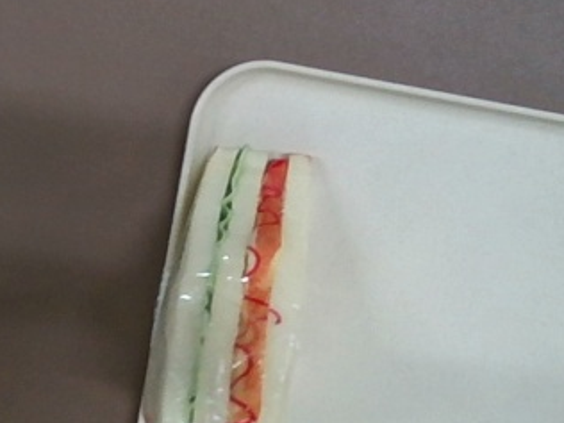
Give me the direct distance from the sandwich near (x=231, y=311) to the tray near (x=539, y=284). Around 16.3 centimeters.
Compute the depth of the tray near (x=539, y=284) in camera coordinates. Around 35.8 centimeters.
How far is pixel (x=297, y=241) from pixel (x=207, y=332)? Around 6.4 centimeters.
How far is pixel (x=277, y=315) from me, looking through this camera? Around 29.4 centimeters.
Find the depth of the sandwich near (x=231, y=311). Around 28.6 centimeters.
